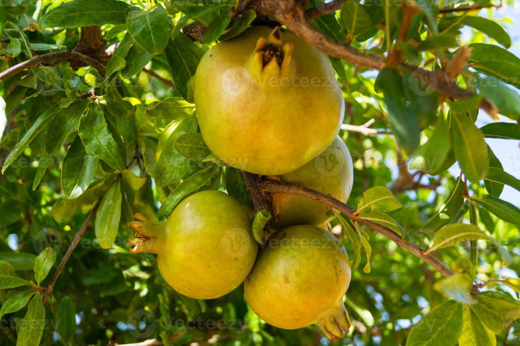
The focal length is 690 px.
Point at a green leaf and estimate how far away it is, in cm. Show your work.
Position in the image: (398, 110)
Endpoints: (385, 67), (413, 151)
Apparent size = sqrt((413 - 385)^2 + (151 - 67)^2) = 89 px
Actual size: about 4.6 cm
Distance from the camera = focal length * actual size / apparent size = 690 * 4.6 / 89 = 35.7 cm
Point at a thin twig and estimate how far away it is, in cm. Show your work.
Position in the image: (69, 252)
Endpoints: (43, 302), (100, 199)
Apparent size = sqrt((100 - 43)^2 + (302 - 199)^2) = 118 px
Actual size: about 9.0 cm
Distance from the camera = focal length * actual size / apparent size = 690 * 9.0 / 118 = 52.6 cm
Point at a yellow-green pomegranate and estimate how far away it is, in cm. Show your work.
Position in the image: (267, 101)
Endpoints: (200, 61), (331, 139)
Apparent size = sqrt((331 - 200)^2 + (139 - 61)^2) = 152 px
Actual size: about 8.6 cm
Distance from the camera = focal length * actual size / apparent size = 690 * 8.6 / 152 = 39.0 cm
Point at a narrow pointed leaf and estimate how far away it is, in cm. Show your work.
Position in the image: (469, 147)
Endpoints: (459, 113), (479, 179)
Apparent size = sqrt((479 - 459)^2 + (179 - 113)^2) = 69 px
Actual size: about 3.9 cm
Distance from the camera = focal length * actual size / apparent size = 690 * 3.9 / 69 = 39.0 cm
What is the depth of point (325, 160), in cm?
47.4
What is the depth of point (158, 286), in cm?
68.4
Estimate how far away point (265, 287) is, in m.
0.44
